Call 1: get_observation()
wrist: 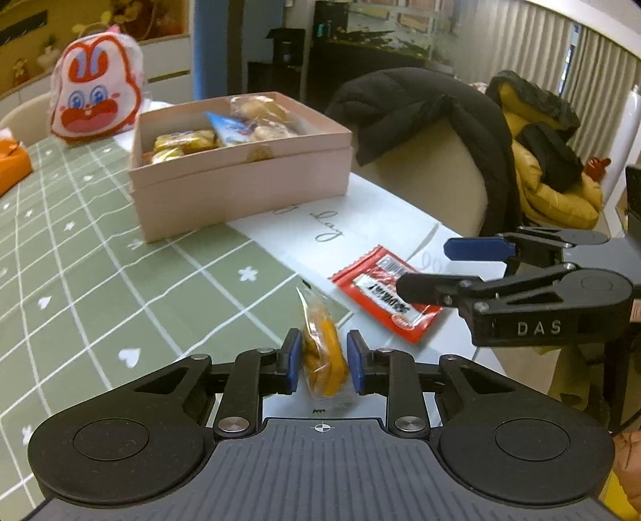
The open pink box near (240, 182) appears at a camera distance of 23 cm.
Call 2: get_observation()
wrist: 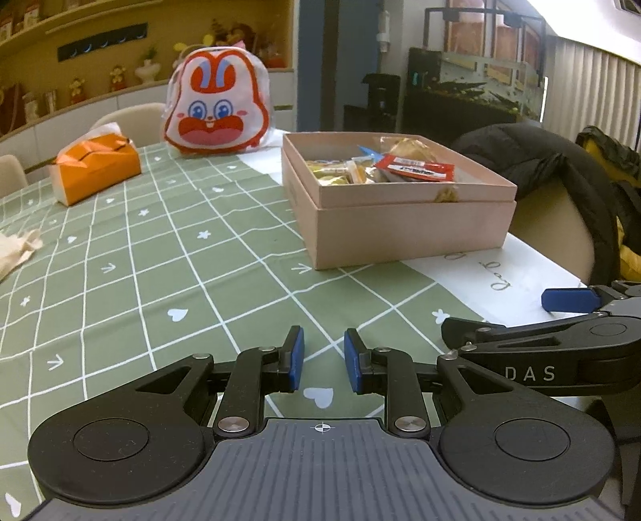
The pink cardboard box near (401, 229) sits 22 cm from the camera.
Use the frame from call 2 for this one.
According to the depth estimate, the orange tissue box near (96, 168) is 35 cm from the camera.
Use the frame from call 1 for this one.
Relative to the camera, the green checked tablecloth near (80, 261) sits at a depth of 19 cm.
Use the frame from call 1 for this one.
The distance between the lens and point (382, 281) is 21 cm.
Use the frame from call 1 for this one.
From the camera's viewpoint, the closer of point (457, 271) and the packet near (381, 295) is the packet near (381, 295).
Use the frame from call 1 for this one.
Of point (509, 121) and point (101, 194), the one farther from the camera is point (509, 121).
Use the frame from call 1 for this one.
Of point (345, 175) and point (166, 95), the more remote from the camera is point (166, 95).
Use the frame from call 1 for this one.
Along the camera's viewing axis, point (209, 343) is 16 cm out.
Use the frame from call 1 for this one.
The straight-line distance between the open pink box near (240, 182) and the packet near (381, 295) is 14 cm.
